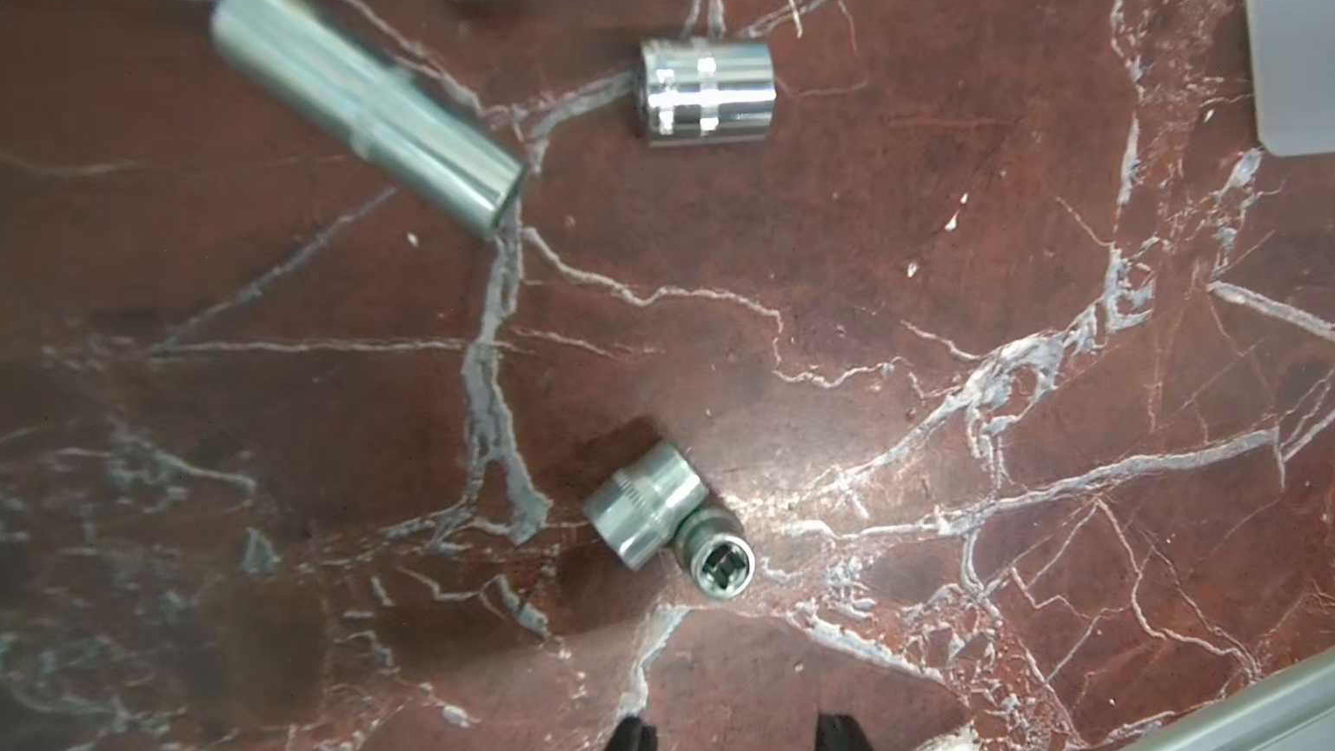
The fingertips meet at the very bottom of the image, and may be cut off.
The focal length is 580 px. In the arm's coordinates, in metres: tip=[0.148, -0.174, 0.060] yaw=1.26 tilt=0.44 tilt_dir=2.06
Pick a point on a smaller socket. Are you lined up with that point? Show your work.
Smaller socket: pixel (715, 554)
Spot straight below the gripper: (669, 596)
Error right in the image ≈ 0.006 m
Error up in the image ≈ 0.018 m
Image right, in the arm's axes = (cos(yaw), sin(yaw)) = (cos(1.26), sin(1.26)) = (0.306, 0.952)
Image up, in the arm's axes = (-sin(yaw), cos(yaw)) = (-0.952, 0.306)
Move = error right × image right + error up × image up = 0.006 × (0.306, 0.952) + 0.018 × (-0.952, 0.306) = (-0.015, 0.011) m
Goal = tip + move = (0.148, -0.174) + (-0.015, 0.011) = (0.133, -0.163) m
Length of the move = √((-0.015)² + 0.011²) = 0.019 m
Lined up (within 0.02 m)? 0.019 < 0.02, so yes
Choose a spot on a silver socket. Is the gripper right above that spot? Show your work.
Silver socket: pixel (646, 500)
Spot straight below the gripper: (669, 596)
Error right in the image ≈ -0.007 m
Error up in the image ≈ 0.028 m
Image right, in the arm's axes = (cos(yaw), sin(yaw)) = (cos(1.26), sin(1.26)) = (0.306, 0.952)
Image up, in the arm's axes = (-sin(yaw), cos(yaw)) = (-0.952, 0.306)
Move = error right × image right + error up × image up = -0.007 × (0.306, 0.952) + 0.028 × (-0.952, 0.306) = (-0.029, 0.002) m
Goal = tip + move = (0.148, -0.174) + (-0.029, 0.002) = (0.119, -0.172) m
Length of the move = √((-0.029)² + 0.002²) = 0.029 m
Lined up (within 0.02 m)? 0.029 ≥ 0.02, so no
